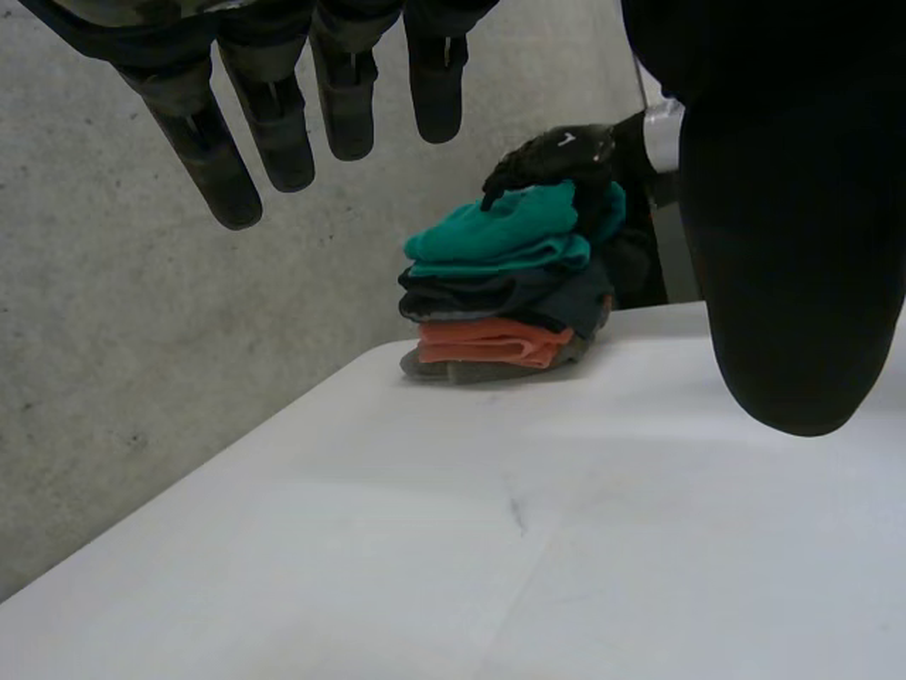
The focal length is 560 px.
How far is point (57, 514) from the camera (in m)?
0.608
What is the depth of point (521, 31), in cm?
160.9
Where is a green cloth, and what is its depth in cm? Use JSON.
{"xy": [524, 233], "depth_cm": 58.9}
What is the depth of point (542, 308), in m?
0.603
